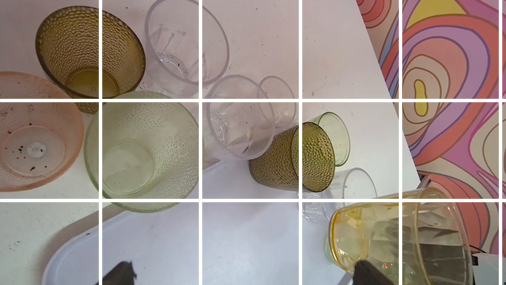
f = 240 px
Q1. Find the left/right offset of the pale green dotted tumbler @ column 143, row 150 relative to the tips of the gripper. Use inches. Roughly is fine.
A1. 4 inches left

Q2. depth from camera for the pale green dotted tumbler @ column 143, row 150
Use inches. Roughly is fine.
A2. 10 inches

